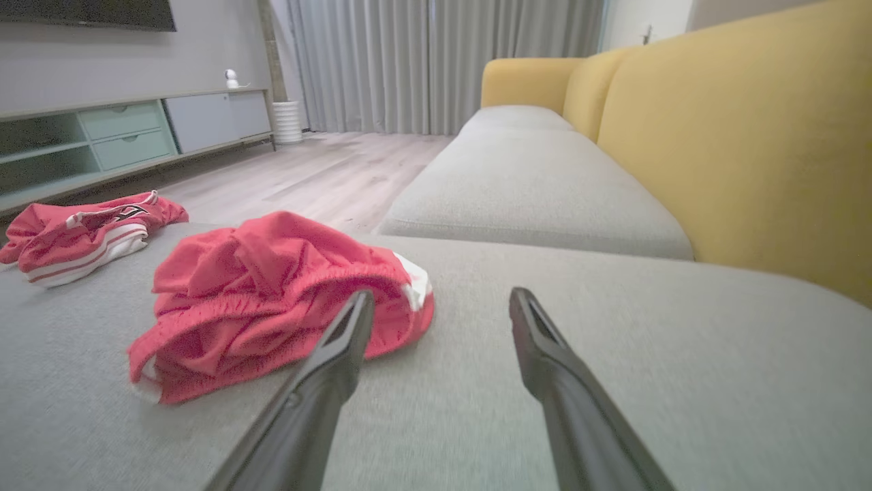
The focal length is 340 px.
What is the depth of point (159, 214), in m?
0.471
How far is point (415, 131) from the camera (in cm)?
365.2
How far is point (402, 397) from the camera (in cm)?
20.7
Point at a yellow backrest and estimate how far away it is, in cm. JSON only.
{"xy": [737, 125], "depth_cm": 49.6}
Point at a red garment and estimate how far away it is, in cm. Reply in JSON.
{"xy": [259, 280], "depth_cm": 21.3}
